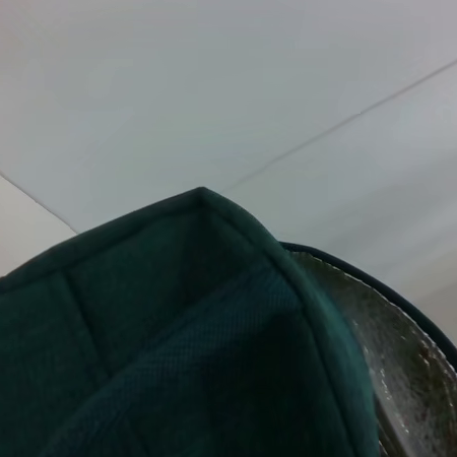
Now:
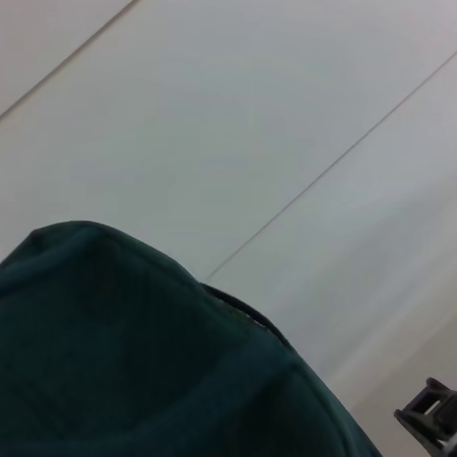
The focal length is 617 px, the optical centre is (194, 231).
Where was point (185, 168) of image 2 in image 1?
[271, 31]
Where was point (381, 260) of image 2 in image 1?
[439, 188]
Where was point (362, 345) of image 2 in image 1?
[388, 270]
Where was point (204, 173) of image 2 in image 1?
[290, 43]
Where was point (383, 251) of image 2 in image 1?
[445, 179]
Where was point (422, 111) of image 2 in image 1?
out of view
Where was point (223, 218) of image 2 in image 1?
[295, 102]
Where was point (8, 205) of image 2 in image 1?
[70, 25]
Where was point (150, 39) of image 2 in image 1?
out of view
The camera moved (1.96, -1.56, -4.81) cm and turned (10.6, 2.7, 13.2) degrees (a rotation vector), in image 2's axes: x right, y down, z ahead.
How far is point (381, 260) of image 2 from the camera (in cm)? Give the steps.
Match in image 1: (439, 188)
Lens distortion: small
Without the rotation = (439, 188) rotated by (-10.6, -2.7, -13.2) degrees = (402, 251)
Disparity in x = 402 - 381 = 21 px
Pixels from centre = 402 - 194 = 208 px
Depth = (focal length * move right - pixels from centre * move ahead) / disparity = (617 * 1.96 - 208 * (-4.81)) / 21 = (1209.32 - (-1000.48)) / 21 = 2209.8 / 21 = 105.2 cm
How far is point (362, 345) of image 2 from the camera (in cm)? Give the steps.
Match in image 1: (388, 270)
Lens distortion: small
Without the rotation = (388, 270) rotated by (-10.6, -2.7, -13.2) degrees = (378, 342)
Disparity in x = 378 - 362 = 16 px
Pixels from centre = 378 - 194 = 184 px
Depth = (focal length * move right - pixels from centre * move ahead) / disparity = (617 * 1.96 - 184 * (-4.81)) / 16 = (1209.32 - (-885.04)) / 16 = 2094.36 / 16 = 130.9 cm
